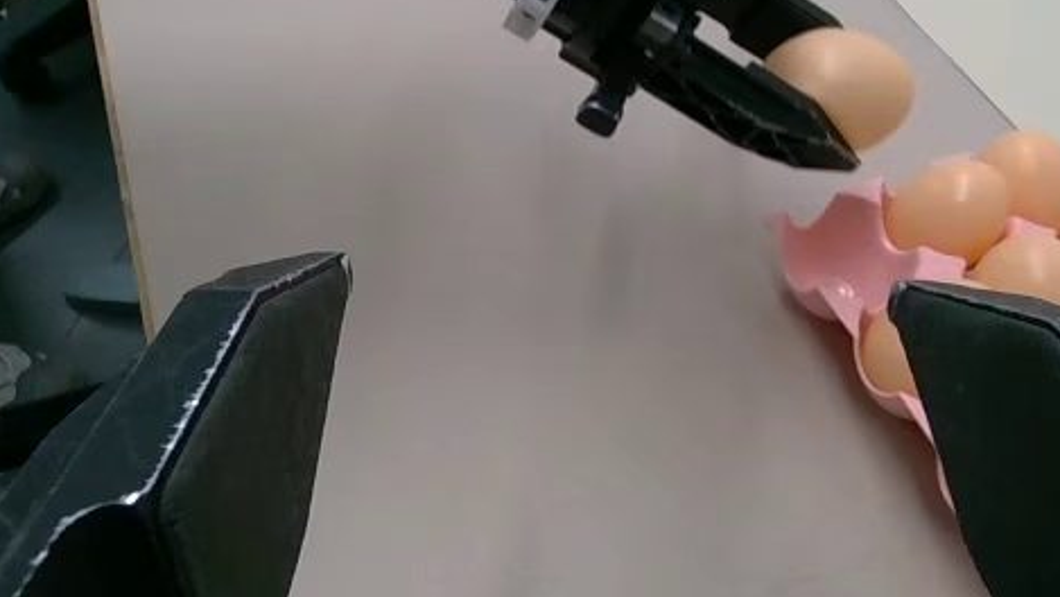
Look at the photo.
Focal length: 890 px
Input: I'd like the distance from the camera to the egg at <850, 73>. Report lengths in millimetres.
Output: 288 mm
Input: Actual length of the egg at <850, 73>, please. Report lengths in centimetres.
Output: 4.7 cm
